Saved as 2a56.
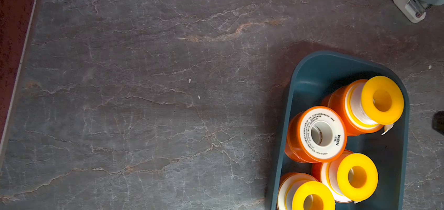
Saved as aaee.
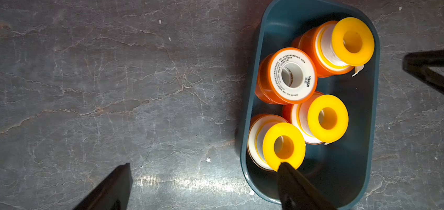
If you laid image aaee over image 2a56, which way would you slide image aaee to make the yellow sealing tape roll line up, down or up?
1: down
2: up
1
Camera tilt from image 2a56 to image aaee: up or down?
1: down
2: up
1
